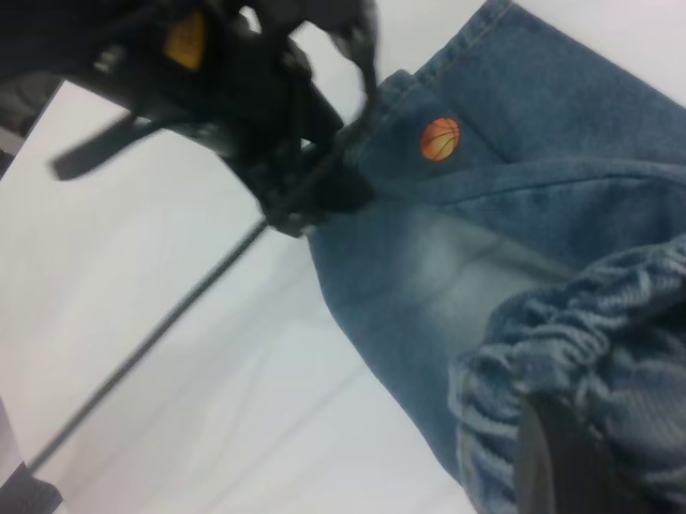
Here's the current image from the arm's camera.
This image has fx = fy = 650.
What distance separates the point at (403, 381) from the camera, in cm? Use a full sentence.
The distance from the camera to the point at (403, 381) is 36.0 centimeters.
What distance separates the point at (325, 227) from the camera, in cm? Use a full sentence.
The distance from the camera to the point at (325, 227) is 42.7 centimeters.
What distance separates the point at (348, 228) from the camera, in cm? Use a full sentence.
The distance from the camera to the point at (348, 228) is 41.5 centimeters.
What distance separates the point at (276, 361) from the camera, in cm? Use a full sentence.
The distance from the camera to the point at (276, 361) is 43.8 centimeters.
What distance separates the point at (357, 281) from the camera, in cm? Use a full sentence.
The distance from the camera to the point at (357, 281) is 39.9 centimeters.
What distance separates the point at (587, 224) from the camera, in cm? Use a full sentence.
The distance from the camera to the point at (587, 224) is 32.4 centimeters.
